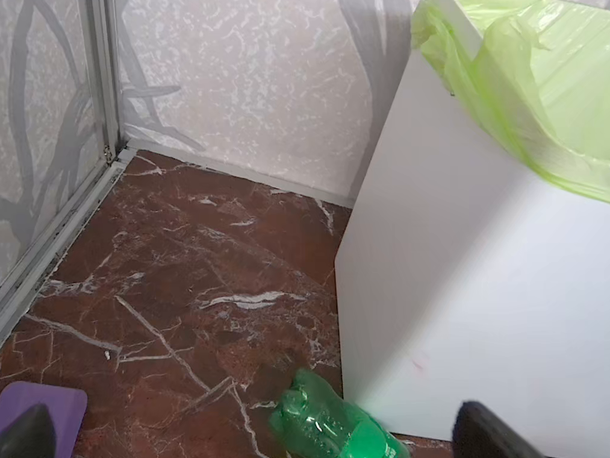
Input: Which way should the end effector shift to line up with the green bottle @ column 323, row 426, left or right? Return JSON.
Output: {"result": "right"}
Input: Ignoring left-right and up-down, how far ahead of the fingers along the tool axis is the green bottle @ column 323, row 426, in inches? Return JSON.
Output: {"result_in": 6.2}
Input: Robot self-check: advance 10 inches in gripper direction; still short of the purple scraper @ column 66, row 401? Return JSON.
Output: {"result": false}
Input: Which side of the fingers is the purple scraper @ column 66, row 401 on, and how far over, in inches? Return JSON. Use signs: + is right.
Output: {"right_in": -6.2}
